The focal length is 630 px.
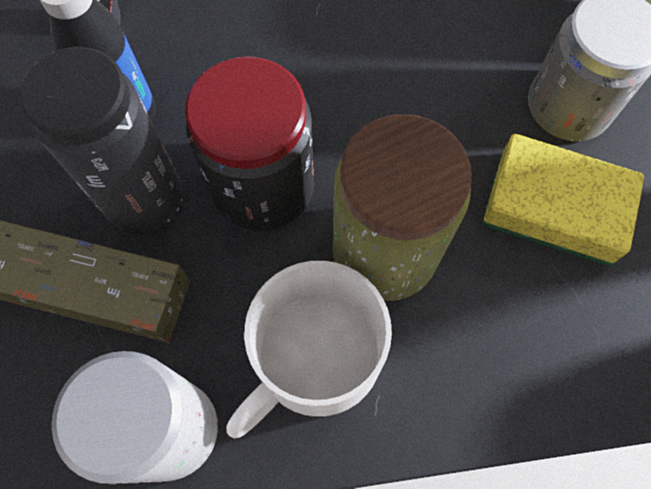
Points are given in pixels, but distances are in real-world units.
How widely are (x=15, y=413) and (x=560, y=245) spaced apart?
0.413 metres

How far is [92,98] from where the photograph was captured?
1.178 ft

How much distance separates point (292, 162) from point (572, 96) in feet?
0.727

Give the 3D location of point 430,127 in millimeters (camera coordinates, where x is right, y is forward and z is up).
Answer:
(61, 365, 68)

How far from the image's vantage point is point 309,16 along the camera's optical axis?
0.563m

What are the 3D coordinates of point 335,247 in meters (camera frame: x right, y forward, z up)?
(0.007, 0.444, -0.002)

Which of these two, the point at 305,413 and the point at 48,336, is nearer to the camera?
the point at 305,413

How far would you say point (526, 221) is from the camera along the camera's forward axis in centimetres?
46.3

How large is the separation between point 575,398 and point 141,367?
30.2 centimetres

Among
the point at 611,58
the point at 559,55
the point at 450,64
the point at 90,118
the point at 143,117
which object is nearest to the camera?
the point at 90,118

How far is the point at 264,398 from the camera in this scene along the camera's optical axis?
38.6 centimetres

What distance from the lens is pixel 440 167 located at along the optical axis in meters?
0.356

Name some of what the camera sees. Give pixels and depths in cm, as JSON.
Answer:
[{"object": "jar", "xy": [399, 202], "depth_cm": 34.9}, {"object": "sponge", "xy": [564, 200], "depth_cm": 46.5}, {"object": "can", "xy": [132, 421], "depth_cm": 32.7}]

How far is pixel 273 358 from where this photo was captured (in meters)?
0.456

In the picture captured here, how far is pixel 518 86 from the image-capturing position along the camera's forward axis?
53.8 centimetres

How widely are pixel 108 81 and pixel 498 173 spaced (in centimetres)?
29.0

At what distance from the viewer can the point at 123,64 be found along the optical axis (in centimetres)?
45.4

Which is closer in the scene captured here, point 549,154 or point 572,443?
point 572,443
